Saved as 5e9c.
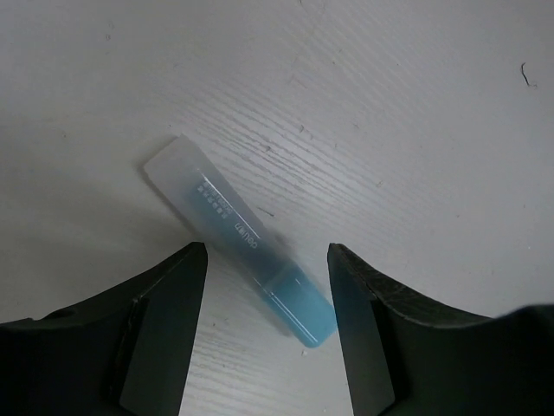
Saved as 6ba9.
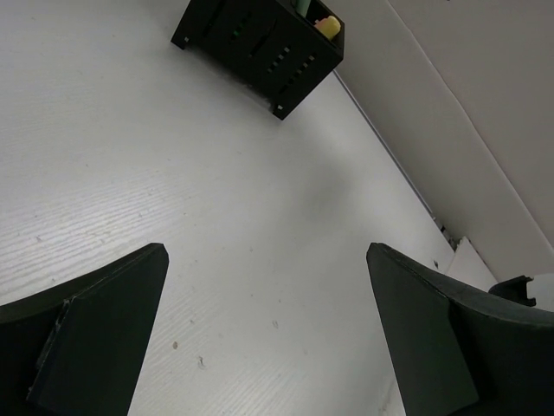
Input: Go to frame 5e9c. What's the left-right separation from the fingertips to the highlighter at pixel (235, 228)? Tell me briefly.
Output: For the highlighter at pixel (235, 228): 1.4 cm to the left.
